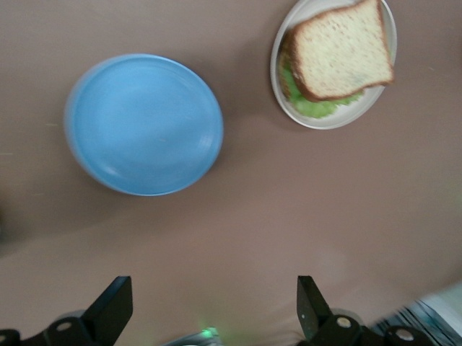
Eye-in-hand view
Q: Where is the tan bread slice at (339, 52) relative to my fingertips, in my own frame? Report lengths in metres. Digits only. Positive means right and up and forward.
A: [+0.144, +0.202, +0.205]
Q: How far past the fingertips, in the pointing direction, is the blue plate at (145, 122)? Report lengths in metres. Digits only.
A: 0.239
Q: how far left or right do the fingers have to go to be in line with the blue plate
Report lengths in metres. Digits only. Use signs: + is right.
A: -0.114
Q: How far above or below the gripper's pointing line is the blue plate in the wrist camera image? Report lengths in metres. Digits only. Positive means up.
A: +0.118
